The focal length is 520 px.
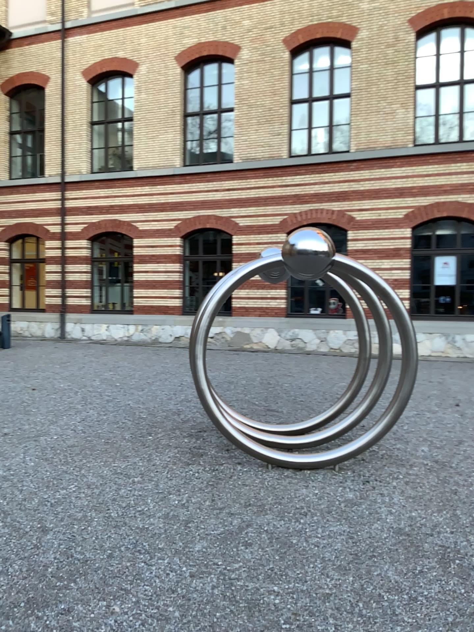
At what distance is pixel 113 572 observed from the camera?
292 centimetres

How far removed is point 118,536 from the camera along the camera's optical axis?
3.36 m

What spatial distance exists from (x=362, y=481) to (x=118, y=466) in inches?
83.2

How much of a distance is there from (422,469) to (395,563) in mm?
1684

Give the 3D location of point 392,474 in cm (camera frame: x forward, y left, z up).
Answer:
(452, -135, -143)

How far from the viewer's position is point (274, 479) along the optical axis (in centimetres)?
442

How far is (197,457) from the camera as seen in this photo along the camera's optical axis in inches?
194

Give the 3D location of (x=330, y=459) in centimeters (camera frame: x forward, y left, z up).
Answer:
(479, -87, -138)

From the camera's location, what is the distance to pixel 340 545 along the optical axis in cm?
328

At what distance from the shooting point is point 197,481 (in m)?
4.32

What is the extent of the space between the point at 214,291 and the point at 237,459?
1.59 meters

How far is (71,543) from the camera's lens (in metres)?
3.25

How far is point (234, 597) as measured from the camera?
2717 mm

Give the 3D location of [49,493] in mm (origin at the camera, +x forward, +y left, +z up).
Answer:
(4008, 1433, -1418)

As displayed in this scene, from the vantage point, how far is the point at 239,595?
274 cm
